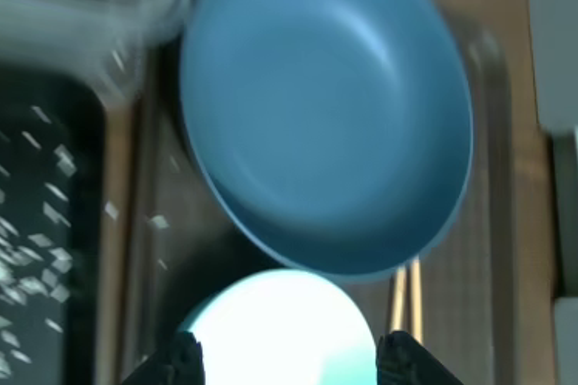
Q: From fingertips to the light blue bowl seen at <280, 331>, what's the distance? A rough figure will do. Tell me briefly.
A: approx 0.21 meters
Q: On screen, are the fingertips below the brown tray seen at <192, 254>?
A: Yes.
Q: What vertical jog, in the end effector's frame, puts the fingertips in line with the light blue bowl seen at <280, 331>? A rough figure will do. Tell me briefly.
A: Go 0.14 meters down.
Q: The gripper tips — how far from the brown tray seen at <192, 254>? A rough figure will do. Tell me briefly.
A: 0.19 meters.
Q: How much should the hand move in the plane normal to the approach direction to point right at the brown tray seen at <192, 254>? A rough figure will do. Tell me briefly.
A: Go 0.05 meters left and 0.09 meters down.
